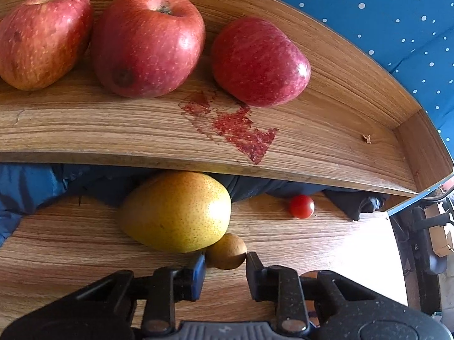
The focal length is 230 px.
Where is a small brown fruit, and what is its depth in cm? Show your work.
Location: (226, 251)
Opposite edges: (211, 265), (243, 241)
Apparent size = √((243 − 211)² + (265 − 241)²) = 40 px
Actual size ≈ 2.6 cm
Depth = focal length × actual size / apparent size = 230 × 2.6 / 40 = 14.9 cm
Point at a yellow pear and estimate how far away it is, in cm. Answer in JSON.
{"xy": [176, 211], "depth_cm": 13.1}
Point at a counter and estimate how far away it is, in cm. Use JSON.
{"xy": [50, 250], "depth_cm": 12.7}
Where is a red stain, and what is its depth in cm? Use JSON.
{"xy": [236, 129], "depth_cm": 14.3}
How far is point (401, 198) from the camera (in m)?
0.268
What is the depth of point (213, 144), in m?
0.131
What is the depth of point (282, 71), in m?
0.118
